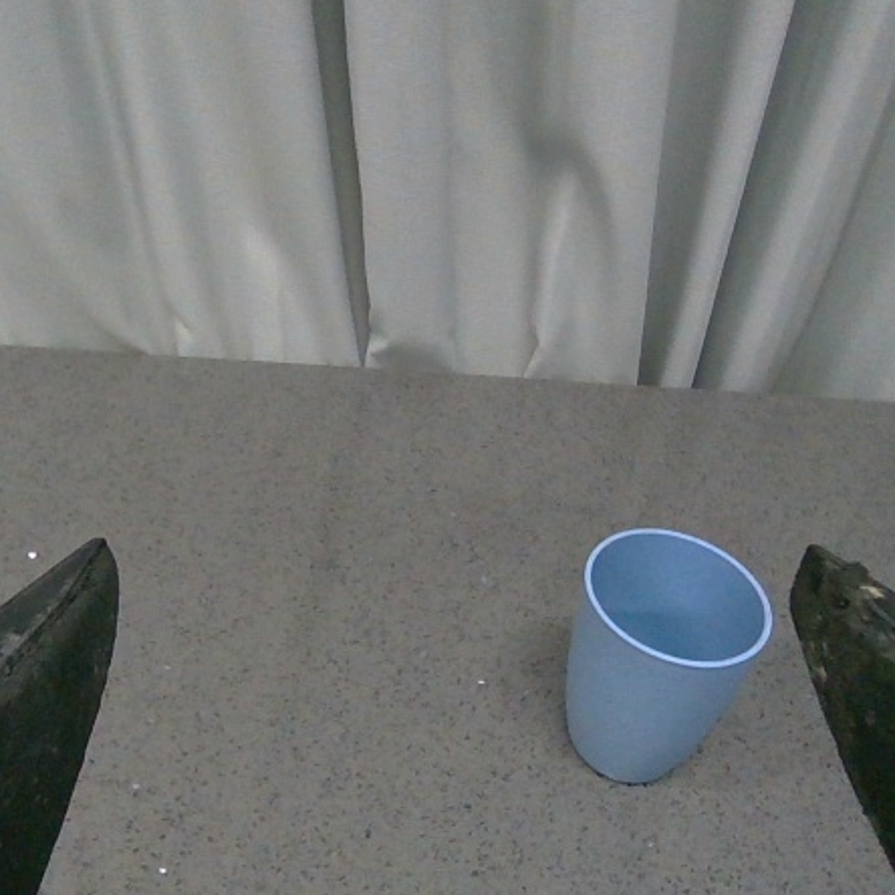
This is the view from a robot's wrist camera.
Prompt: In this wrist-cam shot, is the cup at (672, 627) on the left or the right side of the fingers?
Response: Right!

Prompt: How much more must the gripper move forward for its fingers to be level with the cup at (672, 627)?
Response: 7.9 inches ahead.

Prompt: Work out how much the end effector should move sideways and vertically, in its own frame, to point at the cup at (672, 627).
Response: Move 5.2 inches to the right and 8.2 inches down.

